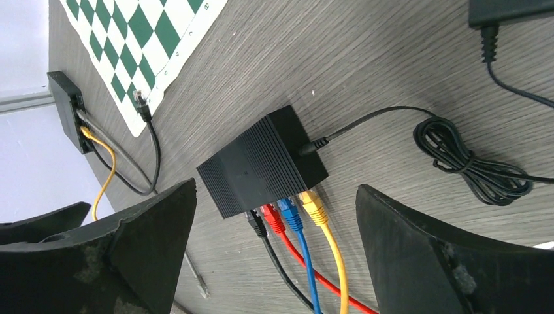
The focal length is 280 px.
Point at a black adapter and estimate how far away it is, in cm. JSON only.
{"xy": [257, 173], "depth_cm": 24.6}
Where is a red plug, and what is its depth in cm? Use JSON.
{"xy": [272, 216], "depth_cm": 27.0}
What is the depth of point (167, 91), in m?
0.347
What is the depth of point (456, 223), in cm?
17.6
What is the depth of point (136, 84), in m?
0.389
